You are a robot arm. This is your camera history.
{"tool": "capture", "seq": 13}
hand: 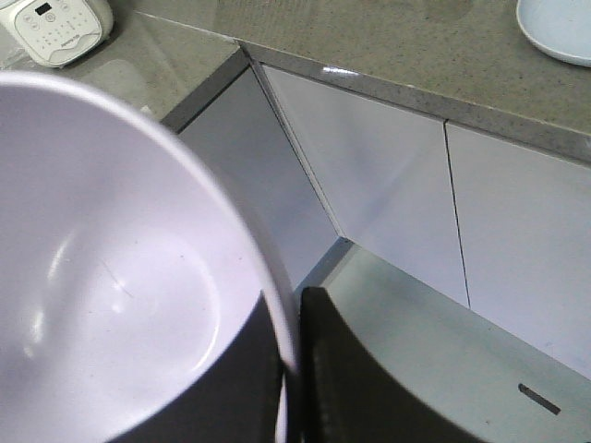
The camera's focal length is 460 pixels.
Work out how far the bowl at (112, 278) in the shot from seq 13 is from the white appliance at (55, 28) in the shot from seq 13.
around 39.1 in
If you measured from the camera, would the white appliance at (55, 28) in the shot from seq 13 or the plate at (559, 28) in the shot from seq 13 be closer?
the plate
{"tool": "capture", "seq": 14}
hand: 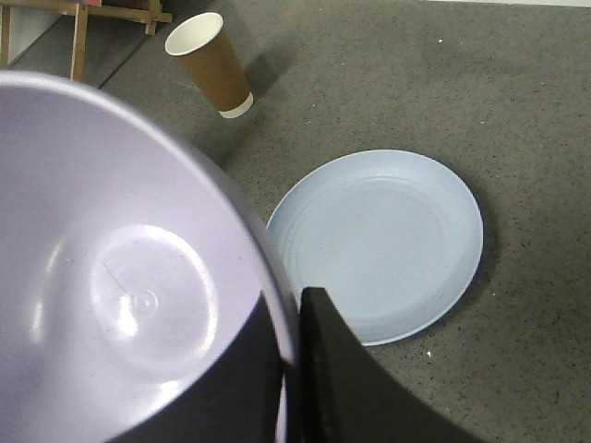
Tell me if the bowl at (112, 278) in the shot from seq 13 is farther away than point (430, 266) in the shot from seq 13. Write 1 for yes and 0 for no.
0
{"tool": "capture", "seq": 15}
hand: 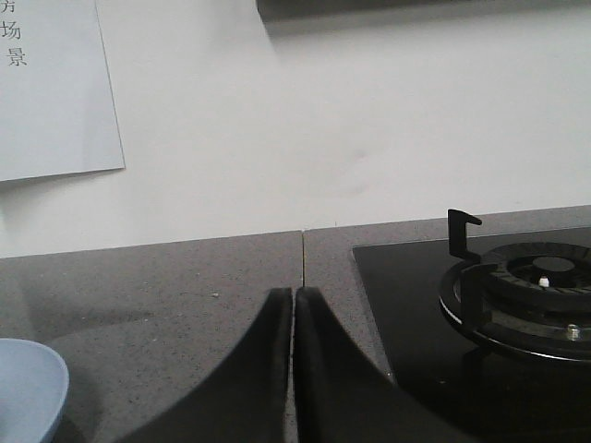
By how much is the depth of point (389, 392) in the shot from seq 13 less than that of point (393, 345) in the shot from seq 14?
12.9 in
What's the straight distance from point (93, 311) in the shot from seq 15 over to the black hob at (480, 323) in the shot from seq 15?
around 14.0 in
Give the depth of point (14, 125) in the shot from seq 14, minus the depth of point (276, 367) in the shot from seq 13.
1.8 in
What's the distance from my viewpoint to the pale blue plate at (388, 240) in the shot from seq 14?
around 17.9 in
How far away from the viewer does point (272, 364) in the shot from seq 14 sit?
around 3.2 in
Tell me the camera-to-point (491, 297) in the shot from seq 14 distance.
around 15.5 in
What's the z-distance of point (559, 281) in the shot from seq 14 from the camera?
around 15.1 in
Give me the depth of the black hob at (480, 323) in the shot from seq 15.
around 13.6 in
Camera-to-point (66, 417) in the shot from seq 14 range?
around 6.0 in
